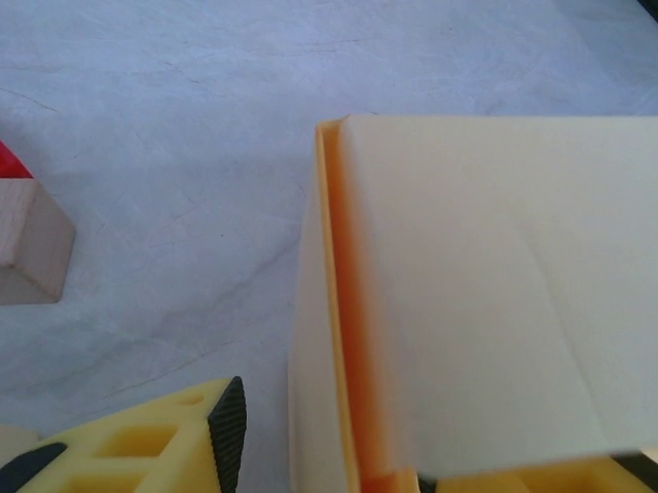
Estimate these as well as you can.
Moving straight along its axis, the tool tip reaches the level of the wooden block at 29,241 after 39 mm.
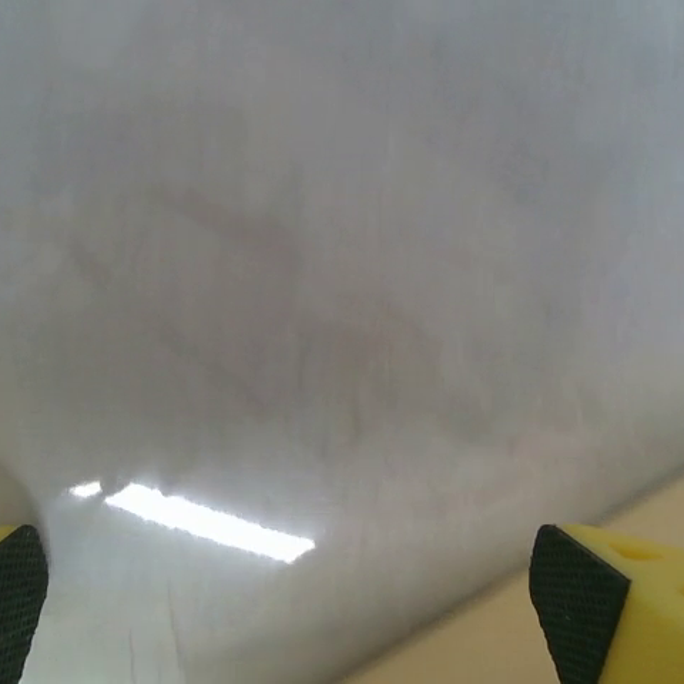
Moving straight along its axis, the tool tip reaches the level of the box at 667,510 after 27 mm.
